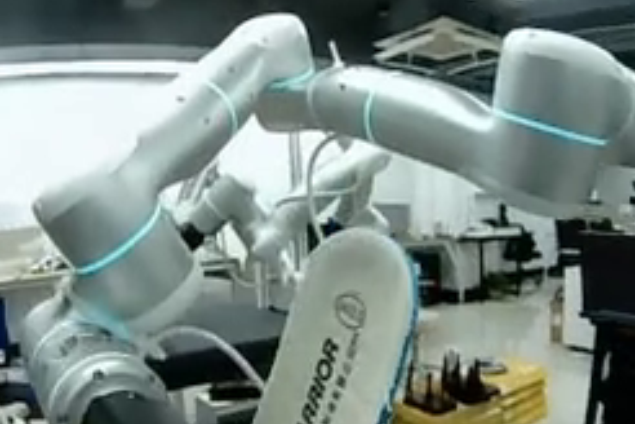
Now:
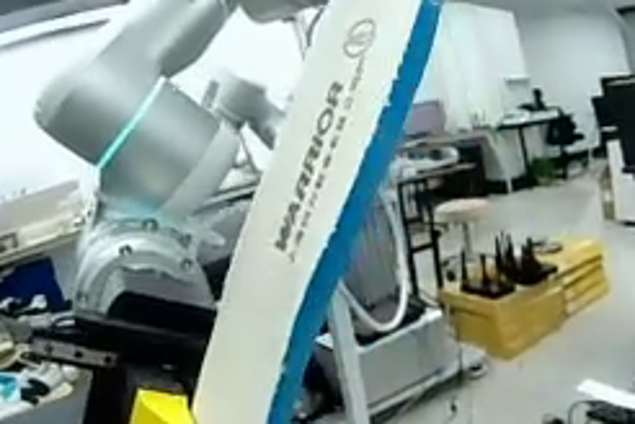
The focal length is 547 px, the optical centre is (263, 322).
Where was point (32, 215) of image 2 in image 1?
out of view
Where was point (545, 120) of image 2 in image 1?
[507, 236]
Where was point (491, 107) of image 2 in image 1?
[456, 217]
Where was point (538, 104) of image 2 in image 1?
[501, 220]
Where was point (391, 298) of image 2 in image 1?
hidden
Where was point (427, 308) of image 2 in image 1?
hidden
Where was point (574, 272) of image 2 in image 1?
[515, 395]
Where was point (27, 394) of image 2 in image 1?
out of view
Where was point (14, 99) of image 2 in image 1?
out of view
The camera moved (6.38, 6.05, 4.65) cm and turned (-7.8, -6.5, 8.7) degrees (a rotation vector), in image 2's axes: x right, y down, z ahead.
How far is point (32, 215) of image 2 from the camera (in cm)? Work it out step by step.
In image 1: out of view, so can't triangulate
Depth by eye ≈ 429.0 cm
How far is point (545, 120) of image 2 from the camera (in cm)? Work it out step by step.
In image 1: (507, 236)
Lens distortion: too large to triangulate
Depth by eye ≈ 557.0 cm
